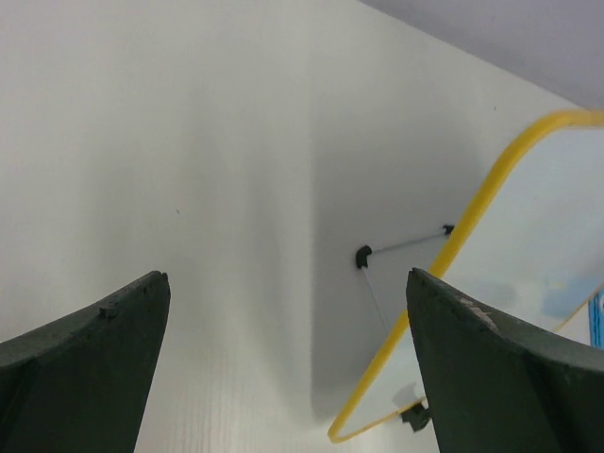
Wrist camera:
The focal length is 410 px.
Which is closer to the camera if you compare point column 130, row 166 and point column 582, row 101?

Point column 130, row 166.

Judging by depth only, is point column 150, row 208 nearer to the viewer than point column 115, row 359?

Nope.

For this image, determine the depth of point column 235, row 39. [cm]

40.1 centimeters.

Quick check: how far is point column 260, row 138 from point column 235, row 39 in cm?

10.6 centimeters.

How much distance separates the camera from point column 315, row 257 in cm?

38.3 centimeters.

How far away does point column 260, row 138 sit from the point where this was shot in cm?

38.6 centimeters.

